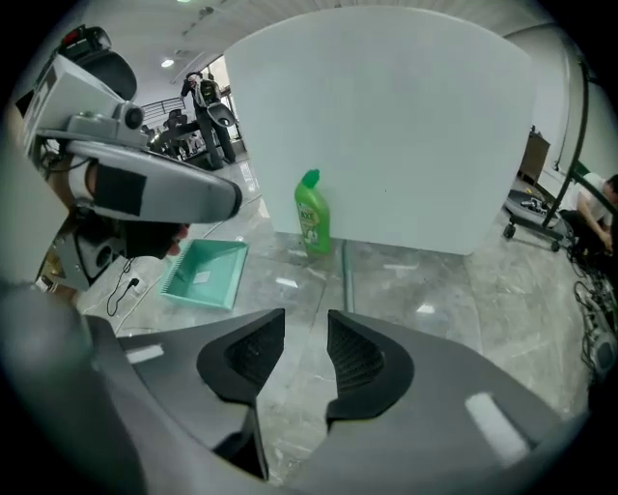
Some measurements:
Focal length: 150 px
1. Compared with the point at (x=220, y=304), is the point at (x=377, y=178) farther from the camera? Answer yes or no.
No
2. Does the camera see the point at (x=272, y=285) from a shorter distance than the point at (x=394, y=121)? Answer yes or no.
No
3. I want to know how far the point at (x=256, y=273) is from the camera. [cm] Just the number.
41
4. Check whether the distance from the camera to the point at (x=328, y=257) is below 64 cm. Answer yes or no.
Yes
